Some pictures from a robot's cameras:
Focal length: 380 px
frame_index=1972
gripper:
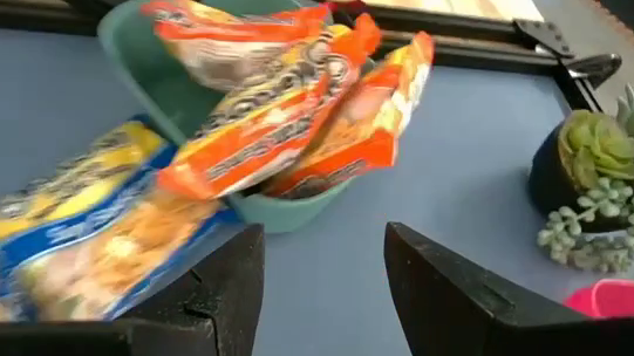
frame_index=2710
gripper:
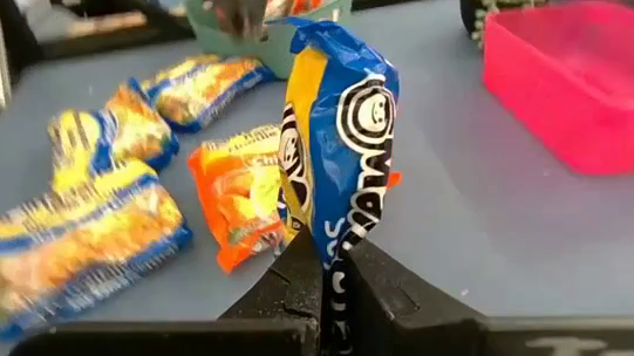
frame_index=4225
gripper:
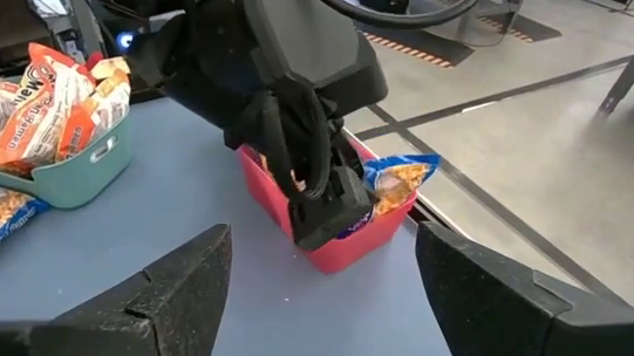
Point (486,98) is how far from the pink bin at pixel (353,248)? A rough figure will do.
About 2.40 meters
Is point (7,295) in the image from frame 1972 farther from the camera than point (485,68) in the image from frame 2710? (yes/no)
No
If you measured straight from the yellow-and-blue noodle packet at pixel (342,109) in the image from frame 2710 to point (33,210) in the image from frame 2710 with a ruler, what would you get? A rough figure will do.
About 0.29 meters
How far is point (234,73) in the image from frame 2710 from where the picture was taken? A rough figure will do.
About 0.41 meters
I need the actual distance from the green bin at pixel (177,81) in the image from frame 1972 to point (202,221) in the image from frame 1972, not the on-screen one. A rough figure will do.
About 0.15 meters
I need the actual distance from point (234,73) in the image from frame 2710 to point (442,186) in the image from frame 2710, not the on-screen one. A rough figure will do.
About 0.25 meters
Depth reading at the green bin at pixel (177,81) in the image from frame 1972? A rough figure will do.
About 0.33 meters
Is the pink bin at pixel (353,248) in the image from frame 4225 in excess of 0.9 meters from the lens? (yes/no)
No
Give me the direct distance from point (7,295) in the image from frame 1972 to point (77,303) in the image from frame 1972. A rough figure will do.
About 0.04 meters
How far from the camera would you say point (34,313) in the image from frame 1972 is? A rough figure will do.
About 0.21 meters
